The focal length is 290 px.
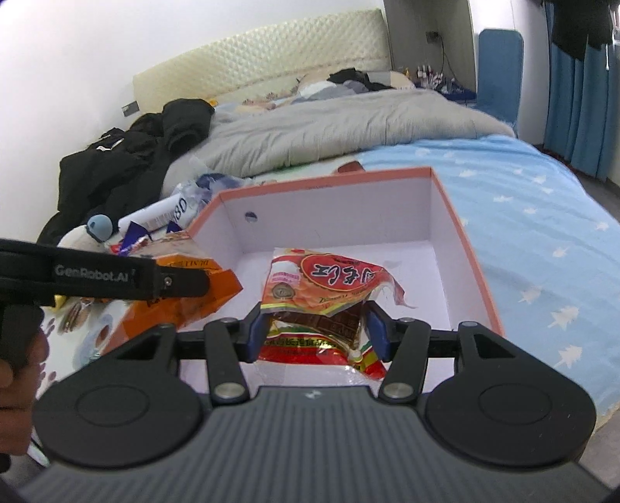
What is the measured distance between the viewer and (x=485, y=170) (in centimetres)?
52.9

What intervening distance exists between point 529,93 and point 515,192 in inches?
68.61

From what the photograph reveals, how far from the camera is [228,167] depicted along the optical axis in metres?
0.71

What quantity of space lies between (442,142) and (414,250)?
414 millimetres

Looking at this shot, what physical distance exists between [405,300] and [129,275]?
289 millimetres

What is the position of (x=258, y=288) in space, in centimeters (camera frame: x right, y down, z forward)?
(-7.8, 6.7, 39.1)

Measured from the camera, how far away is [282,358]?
4.83 inches

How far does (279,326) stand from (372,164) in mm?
571

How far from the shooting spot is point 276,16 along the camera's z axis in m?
1.49

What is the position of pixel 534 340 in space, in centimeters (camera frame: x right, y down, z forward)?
(23.6, 10.8, 22.7)

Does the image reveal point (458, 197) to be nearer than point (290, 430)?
No

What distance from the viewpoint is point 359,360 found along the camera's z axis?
0.12m

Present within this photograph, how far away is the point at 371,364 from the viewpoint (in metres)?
0.12

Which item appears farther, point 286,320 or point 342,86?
point 342,86

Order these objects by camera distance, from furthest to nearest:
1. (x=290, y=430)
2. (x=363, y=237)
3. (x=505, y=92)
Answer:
1. (x=505, y=92)
2. (x=363, y=237)
3. (x=290, y=430)

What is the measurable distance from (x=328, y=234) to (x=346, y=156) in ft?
1.17

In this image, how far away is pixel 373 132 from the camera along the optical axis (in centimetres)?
68.9

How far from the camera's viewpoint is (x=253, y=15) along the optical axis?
146.9cm

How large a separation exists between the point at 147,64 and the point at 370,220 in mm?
2170

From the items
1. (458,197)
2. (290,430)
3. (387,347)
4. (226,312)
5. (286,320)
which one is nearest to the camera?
(290,430)

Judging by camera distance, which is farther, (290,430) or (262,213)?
(262,213)

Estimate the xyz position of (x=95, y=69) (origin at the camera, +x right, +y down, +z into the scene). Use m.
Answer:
(-1.742, -1.364, 1.472)

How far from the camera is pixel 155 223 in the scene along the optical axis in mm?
595
